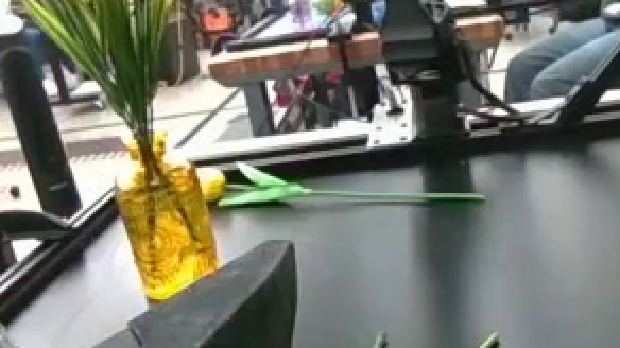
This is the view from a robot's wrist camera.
closer to viewer the point at (x=1, y=168) vs the point at (x=514, y=302): The point at (x=514, y=302).
closer to viewer the point at (x=215, y=283) vs the point at (x=351, y=281): The point at (x=215, y=283).
the point at (x=298, y=151) depth: 32.9 inches.
depth of the point at (x=468, y=100): 31.5 inches.
real distance the point at (x=298, y=151) to the point at (x=468, y=100): 8.3 inches.
the point at (x=417, y=102) distance to camera: 29.7 inches.
